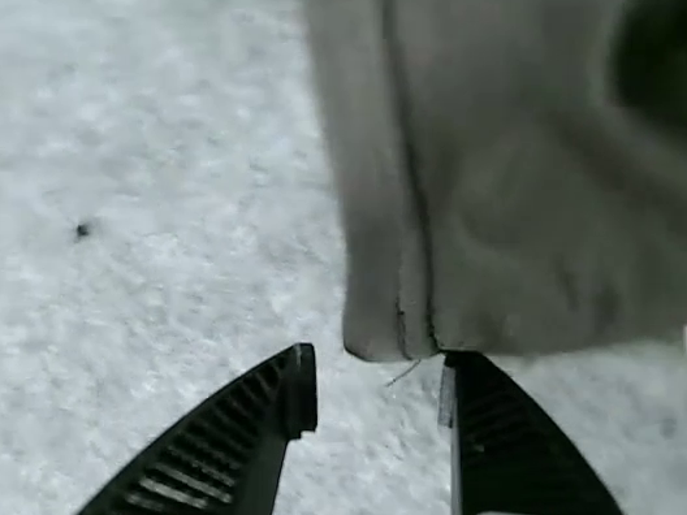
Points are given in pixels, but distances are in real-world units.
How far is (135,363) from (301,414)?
0.333ft

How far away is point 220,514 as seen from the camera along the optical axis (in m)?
0.08

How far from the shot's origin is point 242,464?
0.09 m

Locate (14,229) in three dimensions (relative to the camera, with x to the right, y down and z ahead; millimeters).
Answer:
(-115, -10, 208)

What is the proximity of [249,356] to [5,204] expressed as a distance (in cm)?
10.7

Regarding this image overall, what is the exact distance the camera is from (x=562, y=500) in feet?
0.27

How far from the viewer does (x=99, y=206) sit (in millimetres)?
183

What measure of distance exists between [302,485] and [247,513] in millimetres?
93

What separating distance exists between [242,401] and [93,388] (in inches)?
5.08

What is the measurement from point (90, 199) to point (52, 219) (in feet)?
0.07

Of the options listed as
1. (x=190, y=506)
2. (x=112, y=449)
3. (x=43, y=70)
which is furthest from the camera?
(x=112, y=449)

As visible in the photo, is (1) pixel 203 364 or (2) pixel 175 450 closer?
(2) pixel 175 450

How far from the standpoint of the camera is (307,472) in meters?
0.17

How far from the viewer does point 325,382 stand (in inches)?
6.29

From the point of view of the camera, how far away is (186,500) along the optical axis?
0.08 metres

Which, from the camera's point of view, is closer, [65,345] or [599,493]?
[599,493]

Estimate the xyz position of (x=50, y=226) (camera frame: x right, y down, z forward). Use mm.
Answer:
(-98, -10, 198)

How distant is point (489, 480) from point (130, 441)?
16.0 centimetres

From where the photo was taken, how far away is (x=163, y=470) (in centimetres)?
9.0

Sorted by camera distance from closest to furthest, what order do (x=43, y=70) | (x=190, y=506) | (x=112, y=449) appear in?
(x=190, y=506), (x=43, y=70), (x=112, y=449)

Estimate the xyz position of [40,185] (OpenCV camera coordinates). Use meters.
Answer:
(-0.099, -0.024, 0.193)

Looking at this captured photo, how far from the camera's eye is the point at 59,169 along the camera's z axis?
186 millimetres

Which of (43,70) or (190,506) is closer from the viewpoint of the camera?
(190,506)
